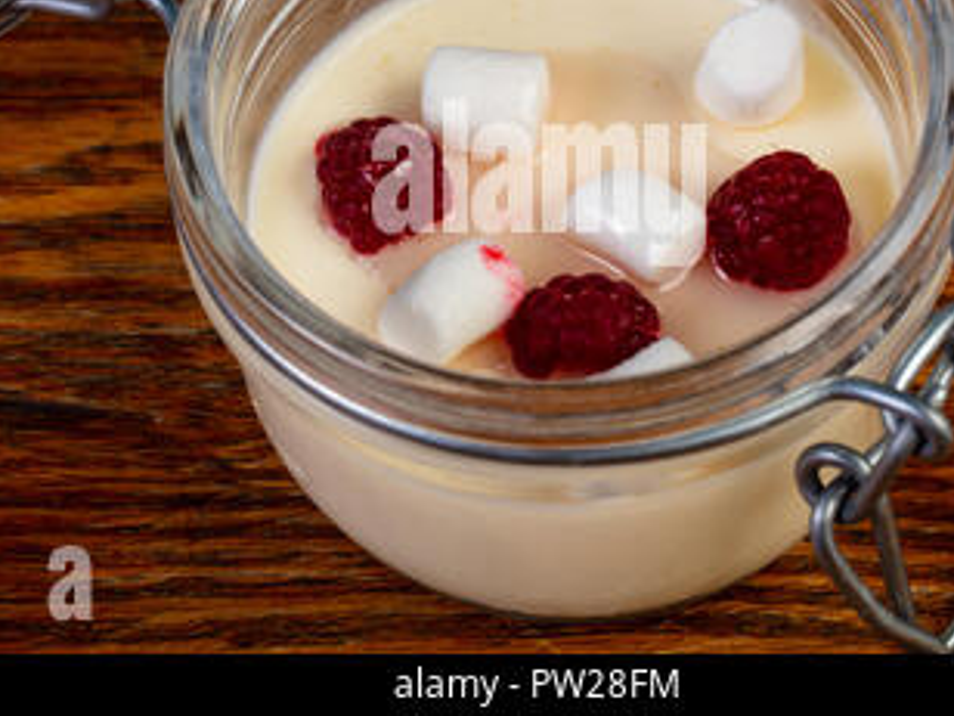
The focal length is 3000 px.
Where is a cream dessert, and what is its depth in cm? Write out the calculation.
Location: (571, 85)
Endpoints: (261, 153), (881, 116)
Size in pixels = √((881 − 261)² + (153 − 116)²) = 621 px
True size ≈ 7.5 cm
Distance = focal length × true size / size in pixels = 3000 × 7.5 / 621 = 36.2 cm
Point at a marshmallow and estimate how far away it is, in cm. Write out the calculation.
Location: (450, 302)
Endpoints: (385, 342), (515, 265)
Size in pixels = √((515 − 385)² + (342 − 265)²) = 151 px
True size ≈ 1.7 cm
Distance = focal length × true size / size in pixels = 3000 × 1.7 / 151 = 33.8 cm
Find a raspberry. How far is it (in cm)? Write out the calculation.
Location: (580, 327)
Endpoints: (506, 339), (658, 314)
Size in pixels = √((658 − 506)² + (339 − 314)²) = 154 px
True size ≈ 1.7 cm
Distance = focal length × true size / size in pixels = 3000 × 1.7 / 154 = 33.1 cm
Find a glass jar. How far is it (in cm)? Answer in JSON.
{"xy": [562, 444], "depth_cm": 31.6}
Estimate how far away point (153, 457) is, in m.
0.38
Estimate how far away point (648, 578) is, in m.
0.34
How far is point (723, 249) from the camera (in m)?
0.34
